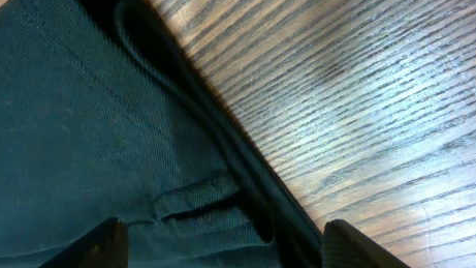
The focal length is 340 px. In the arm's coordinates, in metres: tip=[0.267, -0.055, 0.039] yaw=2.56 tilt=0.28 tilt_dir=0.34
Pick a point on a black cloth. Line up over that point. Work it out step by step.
Black cloth: at (67, 130)
Going straight down, the gripper lands at: (245, 130)
Error right in the picture ≈ -0.076 m
Error up in the picture ≈ -0.007 m
Picture right, in the arm's axes = (cos(yaw), sin(yaw)) = (cos(2.56), sin(2.56)) = (-0.836, 0.549)
Picture up, in the arm's axes = (-sin(yaw), cos(yaw)) = (-0.549, -0.836)
Move = error right · picture right + error up · picture up = -0.076 · (-0.836, 0.549) + (-0.007) · (-0.549, -0.836) = (0.067, -0.036) m
New position = tip + move = (0.267, -0.055) + (0.067, -0.036) = (0.334, -0.091) m
Distance to move = √(0.067² + (-0.036)²) = 0.076 m
Lined up before moving (within 0.02 m)? 0.076 ≥ 0.02, so no
